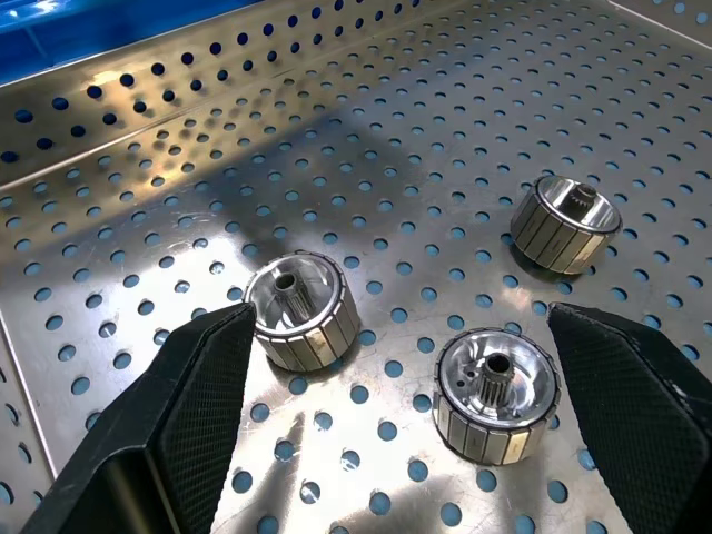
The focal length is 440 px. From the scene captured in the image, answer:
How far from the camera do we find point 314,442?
0.142 metres

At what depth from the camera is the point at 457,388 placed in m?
0.131

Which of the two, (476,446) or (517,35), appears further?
(517,35)

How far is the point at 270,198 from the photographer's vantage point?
0.199 meters

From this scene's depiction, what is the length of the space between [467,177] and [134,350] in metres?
0.158

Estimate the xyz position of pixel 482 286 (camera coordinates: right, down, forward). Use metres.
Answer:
(0.052, 0.008, 0.174)

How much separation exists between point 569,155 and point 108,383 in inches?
8.68

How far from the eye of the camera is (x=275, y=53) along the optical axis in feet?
0.800

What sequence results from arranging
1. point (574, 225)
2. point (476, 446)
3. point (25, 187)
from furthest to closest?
point (25, 187), point (574, 225), point (476, 446)

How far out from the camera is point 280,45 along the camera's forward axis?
0.240 metres

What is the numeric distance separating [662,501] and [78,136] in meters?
0.245

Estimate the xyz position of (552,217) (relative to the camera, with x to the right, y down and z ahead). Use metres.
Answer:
(0.076, -0.019, 0.164)

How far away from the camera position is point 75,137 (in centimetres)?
20.6

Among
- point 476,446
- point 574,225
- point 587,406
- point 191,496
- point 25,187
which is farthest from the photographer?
point 25,187

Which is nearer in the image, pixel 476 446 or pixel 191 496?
pixel 191 496

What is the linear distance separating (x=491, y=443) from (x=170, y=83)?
21.3 centimetres

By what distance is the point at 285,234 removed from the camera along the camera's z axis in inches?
7.50

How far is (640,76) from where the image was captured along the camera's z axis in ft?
0.812

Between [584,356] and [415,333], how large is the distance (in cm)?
7.8

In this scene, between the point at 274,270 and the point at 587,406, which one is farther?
the point at 274,270

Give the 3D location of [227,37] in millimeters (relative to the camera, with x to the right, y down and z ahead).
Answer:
(-62, -115, 219)

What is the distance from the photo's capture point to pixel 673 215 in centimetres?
19.2

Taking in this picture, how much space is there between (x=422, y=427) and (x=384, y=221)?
0.087m
